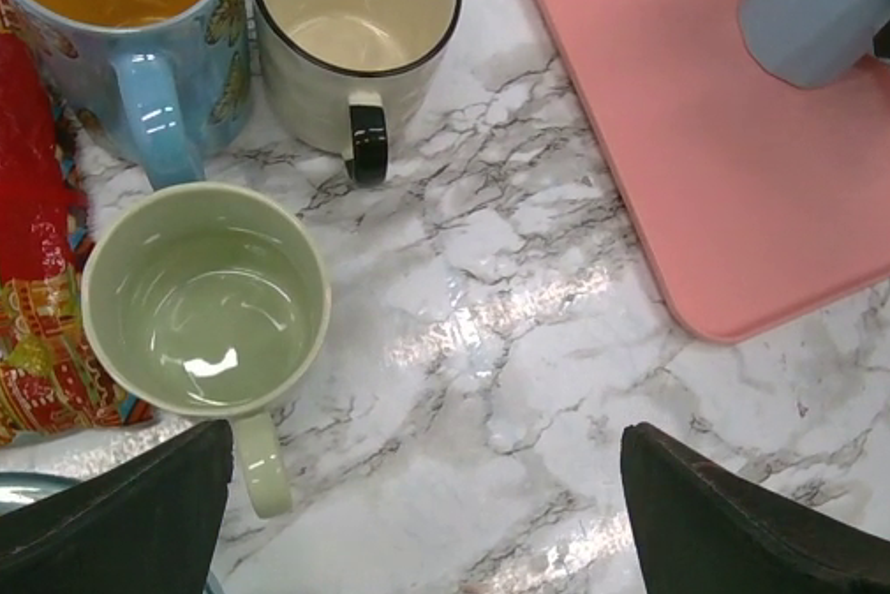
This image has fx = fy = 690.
Q1. If the camera panned right, would the handle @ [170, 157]'s distance from the centre of the view grow?
[1] yes
[2] no
A1. [1] yes

Q2. Using clock directions with 12 straight ahead, is the blue cup nearer 3 o'clock or 9 o'clock for someone in front of the camera facing it?
[1] 9 o'clock
[2] 3 o'clock
A2. [2] 3 o'clock

